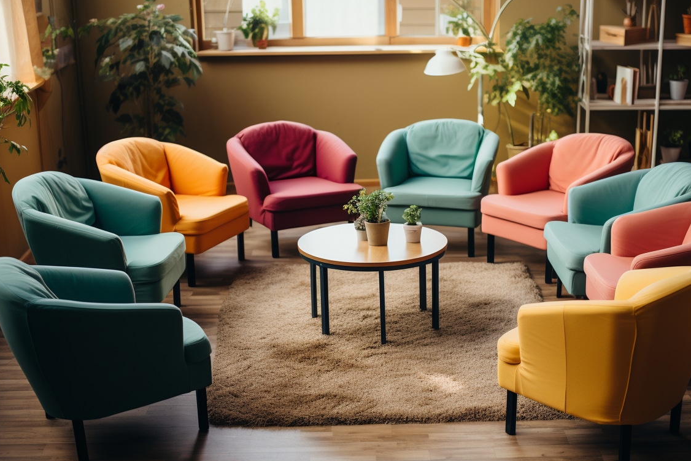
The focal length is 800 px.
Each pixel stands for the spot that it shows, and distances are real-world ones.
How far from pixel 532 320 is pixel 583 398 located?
36 cm

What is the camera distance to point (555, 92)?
6.76 m

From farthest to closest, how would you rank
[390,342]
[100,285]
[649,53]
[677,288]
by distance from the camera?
[649,53] > [390,342] > [100,285] > [677,288]

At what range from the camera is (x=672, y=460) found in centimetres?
322

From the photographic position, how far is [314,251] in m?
4.43

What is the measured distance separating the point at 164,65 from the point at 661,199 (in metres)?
4.00

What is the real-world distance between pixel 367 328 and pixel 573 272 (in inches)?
46.3

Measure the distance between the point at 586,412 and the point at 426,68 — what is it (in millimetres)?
3716

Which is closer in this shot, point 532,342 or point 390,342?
point 532,342

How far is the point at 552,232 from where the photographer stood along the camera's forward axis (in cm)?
470

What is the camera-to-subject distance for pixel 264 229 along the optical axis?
6.45 metres

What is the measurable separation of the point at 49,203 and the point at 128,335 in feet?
4.87

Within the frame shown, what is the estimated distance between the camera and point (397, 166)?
19.5ft

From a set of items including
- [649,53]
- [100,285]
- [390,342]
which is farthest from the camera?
[649,53]

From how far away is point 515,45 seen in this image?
22.1 ft

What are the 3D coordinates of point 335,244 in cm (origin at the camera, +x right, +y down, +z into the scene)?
(-5, 8, 456)

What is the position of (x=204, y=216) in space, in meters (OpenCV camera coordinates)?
(-0.90, -0.09, 5.14)

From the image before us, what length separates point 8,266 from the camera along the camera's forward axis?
3203 millimetres

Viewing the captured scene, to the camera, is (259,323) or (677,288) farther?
(259,323)

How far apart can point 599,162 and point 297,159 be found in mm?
2239

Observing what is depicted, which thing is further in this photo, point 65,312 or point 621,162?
point 621,162

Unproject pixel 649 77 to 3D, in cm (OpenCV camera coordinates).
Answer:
(273, -137, 714)

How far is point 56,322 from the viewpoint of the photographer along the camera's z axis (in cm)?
303
